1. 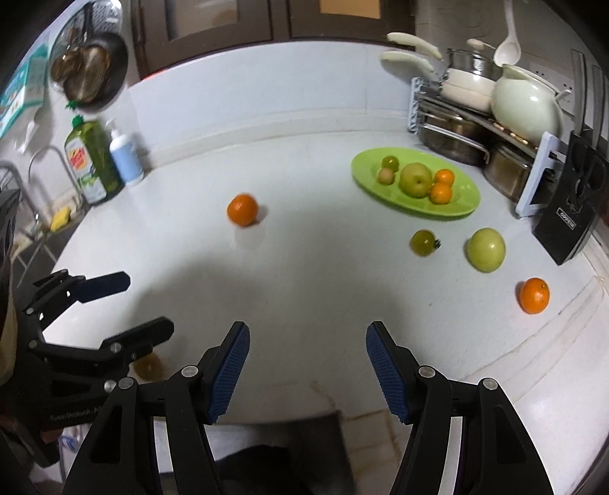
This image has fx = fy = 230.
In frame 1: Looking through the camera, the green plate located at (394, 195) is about 12.1 inches away.
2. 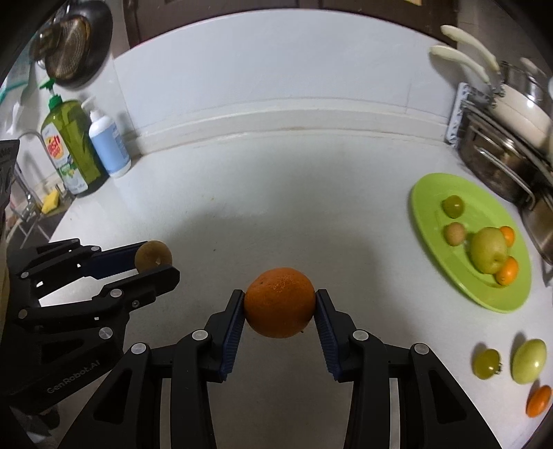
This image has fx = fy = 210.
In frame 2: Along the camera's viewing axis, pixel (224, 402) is 4.7 inches out.
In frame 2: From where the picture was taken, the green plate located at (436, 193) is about 8.9 inches away.
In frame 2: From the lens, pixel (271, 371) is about 5.3 inches away.
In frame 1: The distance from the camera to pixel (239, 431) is 5.4 inches.
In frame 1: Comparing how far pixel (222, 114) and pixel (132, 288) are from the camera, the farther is pixel (222, 114).
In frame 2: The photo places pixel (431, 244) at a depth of 6.6 inches.
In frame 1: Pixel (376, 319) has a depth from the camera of 7.7 inches.
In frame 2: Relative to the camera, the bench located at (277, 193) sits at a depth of 10.0 inches.
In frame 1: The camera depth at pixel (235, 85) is 16.4 inches.
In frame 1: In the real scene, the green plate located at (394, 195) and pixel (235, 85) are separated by 17.5 inches, point to point.
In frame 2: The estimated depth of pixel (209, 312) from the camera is 6.5 inches.
